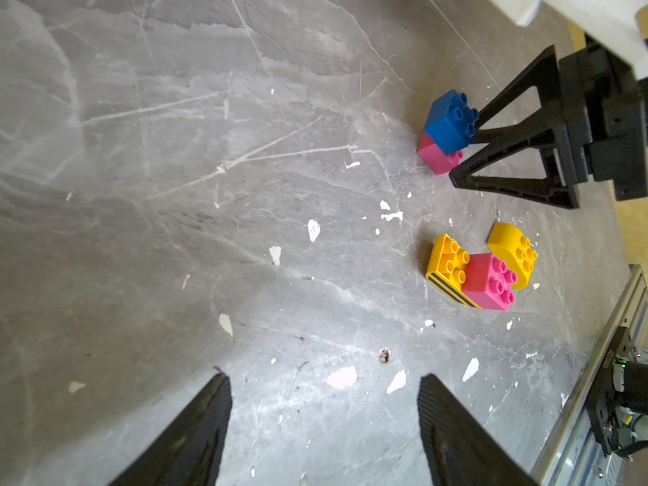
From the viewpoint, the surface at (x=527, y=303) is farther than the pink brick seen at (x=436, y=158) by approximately 0.074 metres.
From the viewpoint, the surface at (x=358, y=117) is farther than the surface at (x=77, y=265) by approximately 0.091 metres.
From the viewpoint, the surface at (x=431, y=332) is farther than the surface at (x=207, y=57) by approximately 0.071 metres.
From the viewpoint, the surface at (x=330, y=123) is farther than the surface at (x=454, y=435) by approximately 0.115 metres.
